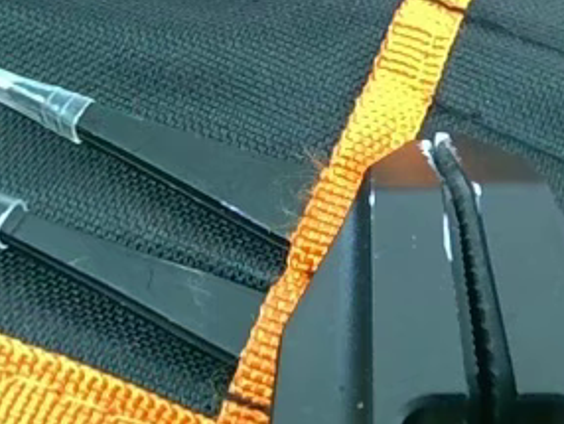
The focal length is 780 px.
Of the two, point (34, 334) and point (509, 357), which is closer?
point (509, 357)

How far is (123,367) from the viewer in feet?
0.329

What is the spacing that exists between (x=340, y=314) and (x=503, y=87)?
0.059m

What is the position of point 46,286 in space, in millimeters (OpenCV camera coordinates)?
(-30, 9, 105)

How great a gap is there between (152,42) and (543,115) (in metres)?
0.059

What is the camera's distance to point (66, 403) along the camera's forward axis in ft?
0.318

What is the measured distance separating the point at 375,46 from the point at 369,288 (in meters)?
0.061

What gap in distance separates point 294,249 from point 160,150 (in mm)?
23

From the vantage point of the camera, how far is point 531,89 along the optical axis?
0.112 metres

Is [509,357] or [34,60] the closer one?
[509,357]

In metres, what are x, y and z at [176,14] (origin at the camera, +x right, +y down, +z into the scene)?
(-0.016, -0.031, 0.121)

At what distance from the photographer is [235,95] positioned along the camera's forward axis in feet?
0.375

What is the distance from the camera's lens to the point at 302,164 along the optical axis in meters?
0.110

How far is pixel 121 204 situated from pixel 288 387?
5.3 cm

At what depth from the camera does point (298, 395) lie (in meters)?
0.063

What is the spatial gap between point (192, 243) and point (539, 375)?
5.7 cm

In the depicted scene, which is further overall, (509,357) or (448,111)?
(448,111)

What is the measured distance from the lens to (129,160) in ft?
0.359

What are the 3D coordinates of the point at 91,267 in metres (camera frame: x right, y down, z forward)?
(-0.023, 0.007, 0.103)

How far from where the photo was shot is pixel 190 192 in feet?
0.354

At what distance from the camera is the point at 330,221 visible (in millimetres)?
104
